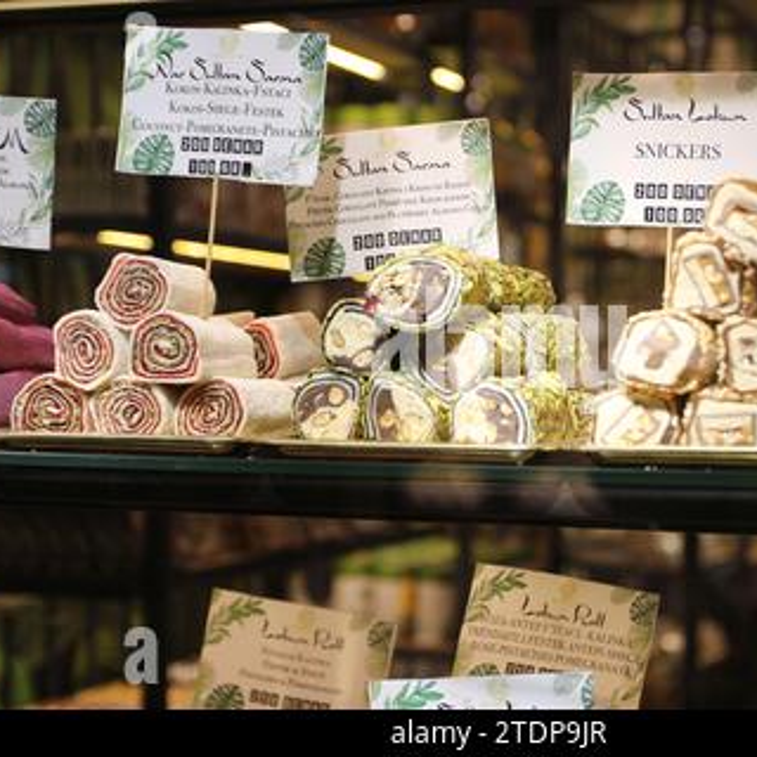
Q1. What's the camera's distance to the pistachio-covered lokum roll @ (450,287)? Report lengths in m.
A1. 0.958 metres

